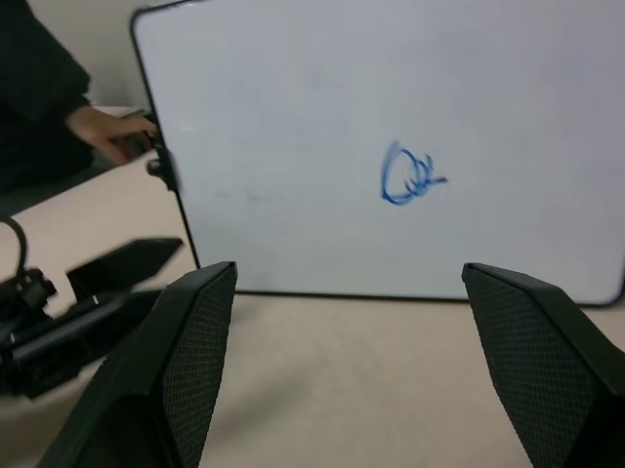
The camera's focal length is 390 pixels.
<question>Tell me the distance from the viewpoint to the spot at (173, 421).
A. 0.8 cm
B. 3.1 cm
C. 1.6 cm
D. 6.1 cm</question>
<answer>D.</answer>
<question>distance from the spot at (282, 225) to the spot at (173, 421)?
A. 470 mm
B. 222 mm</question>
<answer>B.</answer>
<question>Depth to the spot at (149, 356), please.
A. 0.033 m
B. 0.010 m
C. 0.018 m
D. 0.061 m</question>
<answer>D.</answer>
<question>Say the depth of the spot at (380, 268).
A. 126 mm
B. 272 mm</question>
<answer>B.</answer>
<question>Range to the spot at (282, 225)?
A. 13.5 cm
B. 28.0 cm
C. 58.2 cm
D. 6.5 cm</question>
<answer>B.</answer>
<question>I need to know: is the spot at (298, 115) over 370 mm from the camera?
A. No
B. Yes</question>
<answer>A.</answer>
